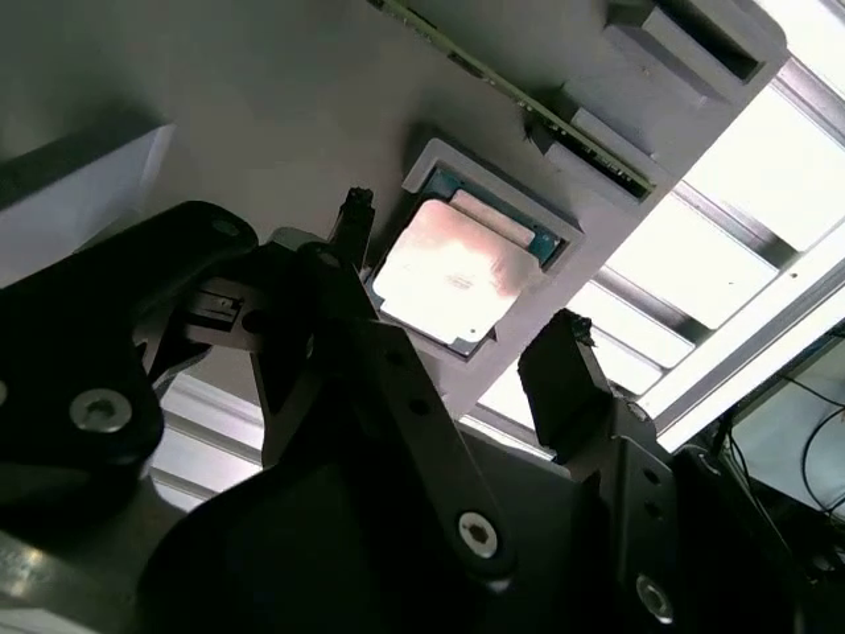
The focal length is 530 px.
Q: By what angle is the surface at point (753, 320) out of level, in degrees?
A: 0
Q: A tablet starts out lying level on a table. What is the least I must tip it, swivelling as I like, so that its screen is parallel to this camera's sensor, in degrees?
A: 33
